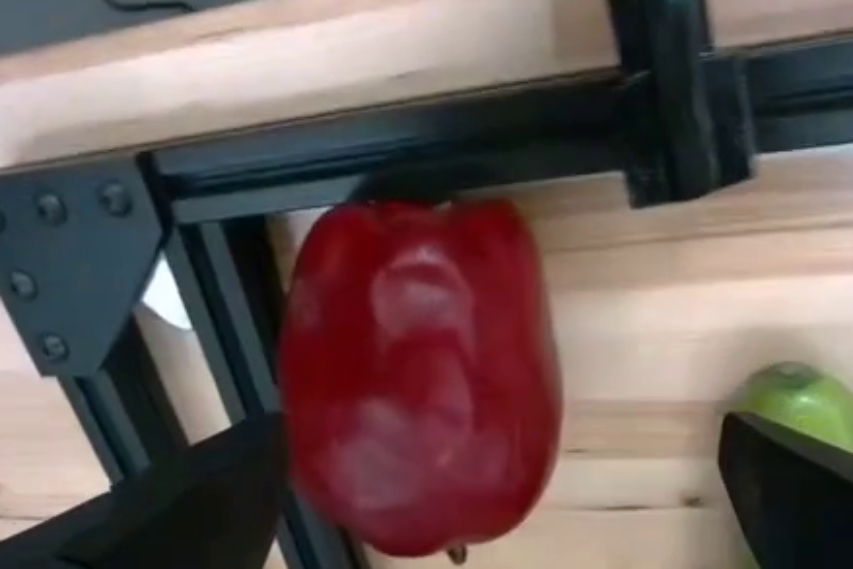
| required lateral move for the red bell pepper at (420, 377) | Left |
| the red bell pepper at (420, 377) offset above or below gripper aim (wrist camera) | Up by 0.006 metres |
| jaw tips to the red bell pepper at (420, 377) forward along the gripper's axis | 0.016 metres |
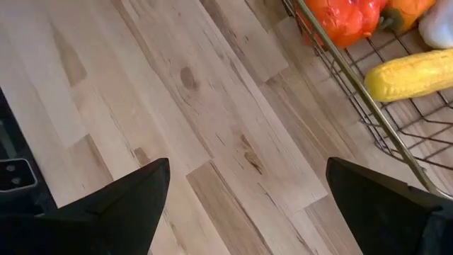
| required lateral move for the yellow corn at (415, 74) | Right |
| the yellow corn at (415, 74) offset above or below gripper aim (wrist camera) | Up by 0.029 metres |
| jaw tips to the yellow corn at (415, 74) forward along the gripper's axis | 0.115 metres |
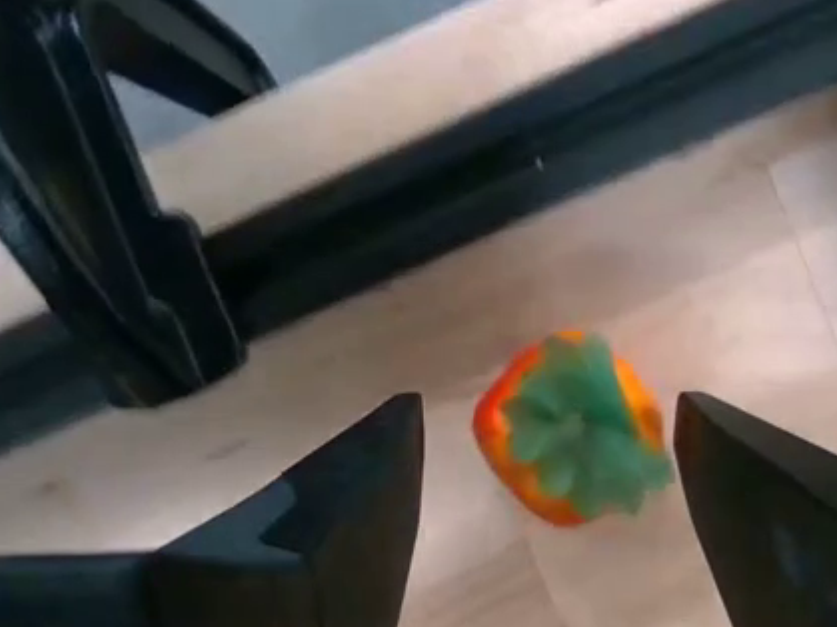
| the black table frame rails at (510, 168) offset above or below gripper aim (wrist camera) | Up by 0.038 metres |
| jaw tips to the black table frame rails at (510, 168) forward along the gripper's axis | 0.029 metres |
